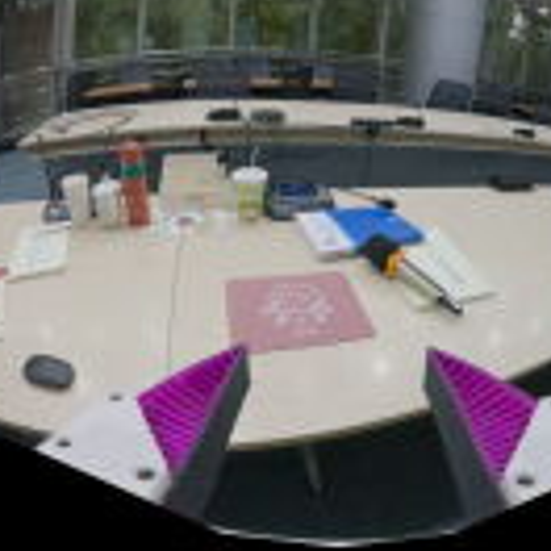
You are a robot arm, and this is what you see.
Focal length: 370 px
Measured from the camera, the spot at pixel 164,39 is 4.38m away.
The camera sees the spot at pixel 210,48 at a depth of 4.63m.
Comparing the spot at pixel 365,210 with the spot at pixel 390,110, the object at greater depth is the spot at pixel 390,110.
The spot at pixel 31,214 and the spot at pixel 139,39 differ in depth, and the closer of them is the spot at pixel 31,214.
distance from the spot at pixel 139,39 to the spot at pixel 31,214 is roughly 4.72m
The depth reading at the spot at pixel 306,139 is 2.02m.
